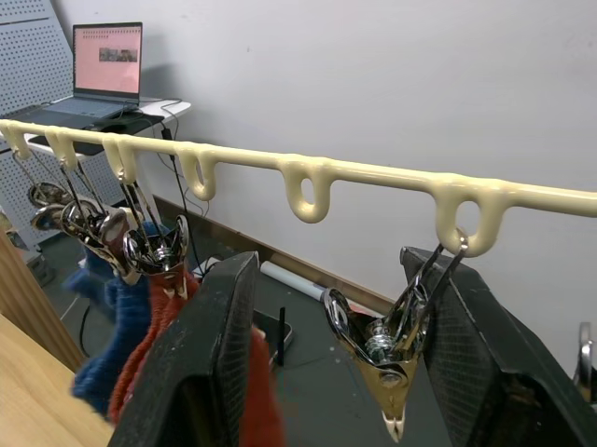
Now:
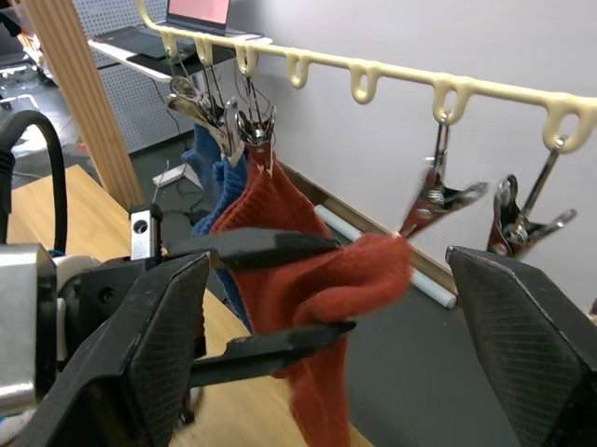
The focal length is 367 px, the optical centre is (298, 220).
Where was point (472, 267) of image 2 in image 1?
on the gripper
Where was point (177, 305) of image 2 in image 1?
on the gripper
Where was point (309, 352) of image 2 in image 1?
moved
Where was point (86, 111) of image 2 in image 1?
out of view
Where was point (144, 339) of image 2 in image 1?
on the gripper
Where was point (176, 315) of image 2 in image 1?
on the gripper
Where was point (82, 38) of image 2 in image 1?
out of view
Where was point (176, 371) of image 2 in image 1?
on the gripper
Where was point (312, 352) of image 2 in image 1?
moved
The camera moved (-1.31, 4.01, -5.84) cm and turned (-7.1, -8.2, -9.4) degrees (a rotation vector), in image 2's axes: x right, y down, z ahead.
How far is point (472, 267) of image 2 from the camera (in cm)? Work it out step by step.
Match in image 1: it moves with the camera, so can't triangulate
Estimated depth ≈ 9.3 cm
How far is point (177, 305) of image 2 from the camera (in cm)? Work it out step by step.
Match in image 1: it moves with the camera, so can't triangulate
Estimated depth ≈ 8.0 cm
